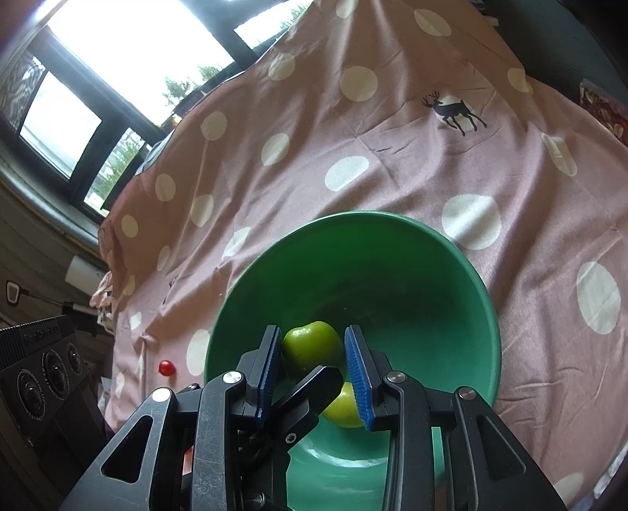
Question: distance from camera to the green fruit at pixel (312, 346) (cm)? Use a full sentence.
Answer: The green fruit at pixel (312, 346) is at a depth of 10.7 centimeters.

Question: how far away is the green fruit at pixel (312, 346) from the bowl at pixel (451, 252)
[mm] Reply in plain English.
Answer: Straight-line distance, the bowl at pixel (451, 252) to the green fruit at pixel (312, 346): 87 millimeters.

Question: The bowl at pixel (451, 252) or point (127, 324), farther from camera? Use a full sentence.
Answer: Of the bowl at pixel (451, 252) and point (127, 324), the one farther from the camera is point (127, 324).

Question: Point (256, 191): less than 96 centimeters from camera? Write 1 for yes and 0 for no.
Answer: 1

